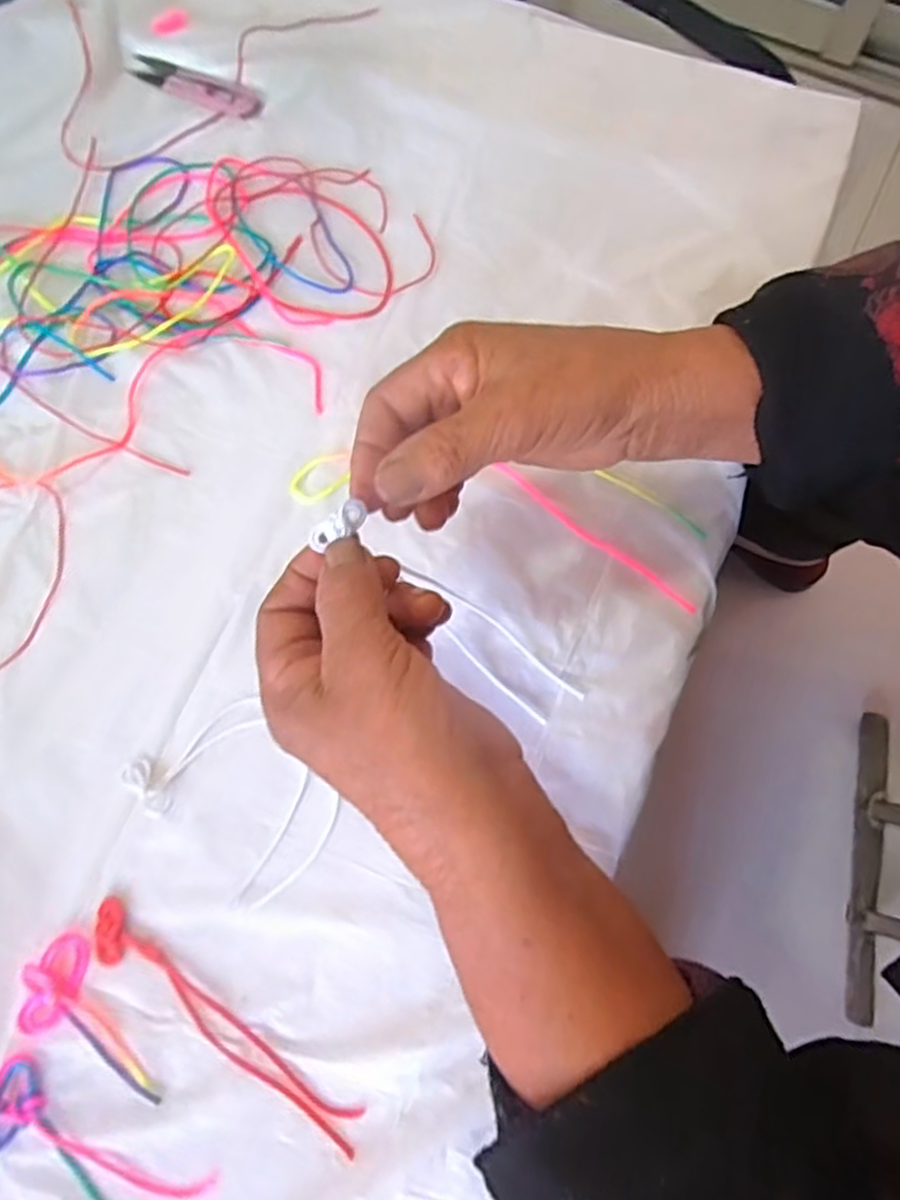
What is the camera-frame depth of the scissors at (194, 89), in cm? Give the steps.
Opposite edges: (126, 63), (262, 108)
Real size across the view ~ 9.7 cm
Apparent size = sqrt((262 - 126)**2 + (108 - 63)**2) = 143 px
Focal length ~ 710 px
Depth = focal length * real size / apparent size = 710 * 9.7 / 143 = 48.2 cm
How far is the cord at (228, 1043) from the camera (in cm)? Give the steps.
Opposite edges: (94, 921), (353, 1147)
Real size across the view ~ 15.0 cm
Apparent size = sqrt((353 - 94)**2 + (1147 - 921)**2) = 344 px
Depth = focal length * real size / apparent size = 710 * 15.0 / 344 = 31.0 cm
